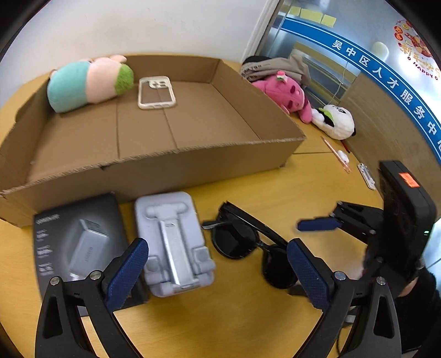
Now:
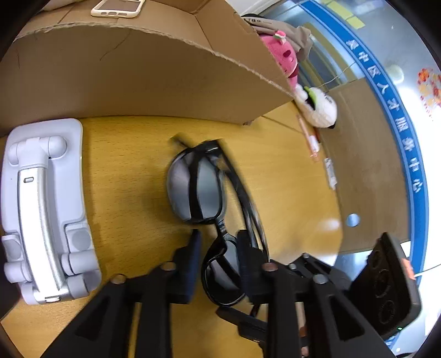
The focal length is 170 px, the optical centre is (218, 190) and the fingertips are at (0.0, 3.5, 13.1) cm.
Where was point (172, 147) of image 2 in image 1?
[240, 198]
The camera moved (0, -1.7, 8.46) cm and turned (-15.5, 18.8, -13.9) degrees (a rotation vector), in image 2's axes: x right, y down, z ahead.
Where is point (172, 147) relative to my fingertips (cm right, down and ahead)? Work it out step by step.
In image 1: (240, 198)
Lens distortion: too large to triangulate
Depth by eye: about 13.2 cm
Right of the camera: about -3.7 cm
Down from the camera: about -3.5 cm
Offset = (right, down, depth) - fingertips = (-3.7, -3.5, 13.2) - (0.0, 3.5, 13.1) = (-3.7, -7.0, 0.1) cm
If I closed now, would that point be between the fingertips? no
